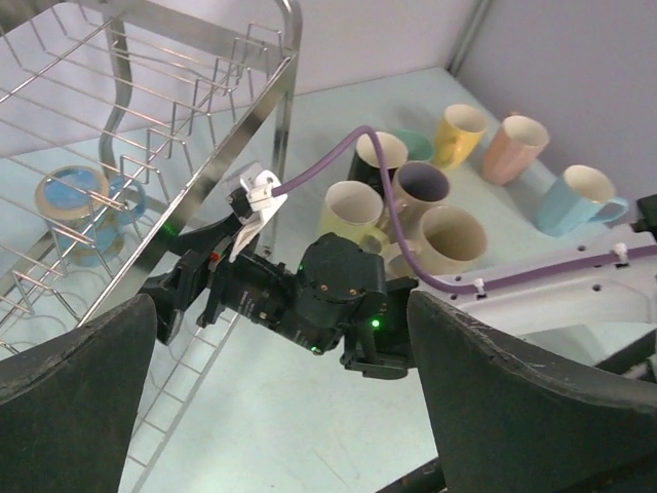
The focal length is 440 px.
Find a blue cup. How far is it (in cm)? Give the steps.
Pixel: (581, 192)
Opposite edges: (567, 168), (583, 222)
Size in pixels = sqrt((583 - 567)**2 + (222 - 168)**2) = 56 px
Real size ~ 9.4 cm
Distance from the camera = focal length * real size / size in pixels = 440 * 9.4 / 56 = 73.9 cm
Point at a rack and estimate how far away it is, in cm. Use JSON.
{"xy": [125, 89], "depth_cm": 51.5}
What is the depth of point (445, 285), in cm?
37.6
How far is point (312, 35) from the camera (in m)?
0.84
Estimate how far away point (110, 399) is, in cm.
11.1
